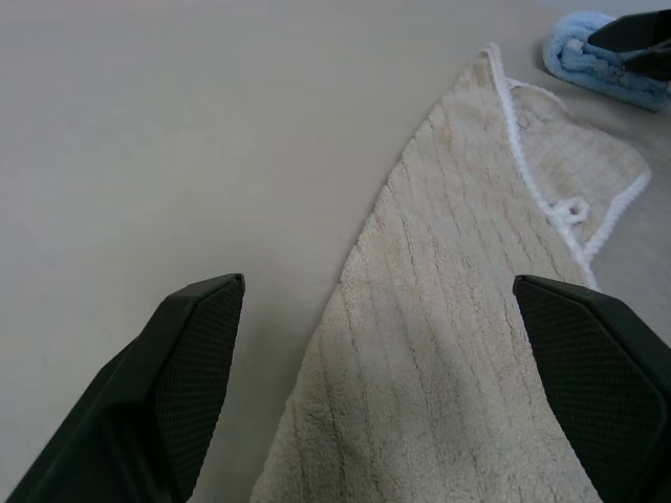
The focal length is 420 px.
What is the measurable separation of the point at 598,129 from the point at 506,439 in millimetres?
306

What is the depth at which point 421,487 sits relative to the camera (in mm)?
135

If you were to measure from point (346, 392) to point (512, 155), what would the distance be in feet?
0.71

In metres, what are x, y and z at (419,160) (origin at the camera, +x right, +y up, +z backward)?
(0.054, 0.059, -0.265)

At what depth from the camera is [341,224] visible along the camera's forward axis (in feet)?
0.70

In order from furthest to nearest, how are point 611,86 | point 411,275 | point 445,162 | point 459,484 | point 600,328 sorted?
1. point 611,86
2. point 445,162
3. point 411,275
4. point 459,484
5. point 600,328

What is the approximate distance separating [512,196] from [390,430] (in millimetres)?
171

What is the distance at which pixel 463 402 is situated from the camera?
0.513ft

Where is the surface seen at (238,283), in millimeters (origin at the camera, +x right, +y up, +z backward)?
(-23, -7, -100)

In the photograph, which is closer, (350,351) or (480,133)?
(350,351)

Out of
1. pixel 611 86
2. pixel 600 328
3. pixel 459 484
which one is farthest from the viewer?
pixel 611 86

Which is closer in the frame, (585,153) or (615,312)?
(615,312)

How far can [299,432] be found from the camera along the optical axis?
0.14 metres

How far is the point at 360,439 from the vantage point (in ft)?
0.46

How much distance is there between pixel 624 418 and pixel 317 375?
0.342 feet

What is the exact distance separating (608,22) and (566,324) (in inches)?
18.19

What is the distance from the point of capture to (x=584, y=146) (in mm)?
313

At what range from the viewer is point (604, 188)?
0.28m

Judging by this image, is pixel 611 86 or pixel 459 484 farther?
pixel 611 86

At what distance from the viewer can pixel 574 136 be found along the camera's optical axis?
0.32 metres

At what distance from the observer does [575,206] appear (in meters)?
0.26

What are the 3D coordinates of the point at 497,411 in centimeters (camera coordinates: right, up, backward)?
(6.2, -6.0, -15.6)
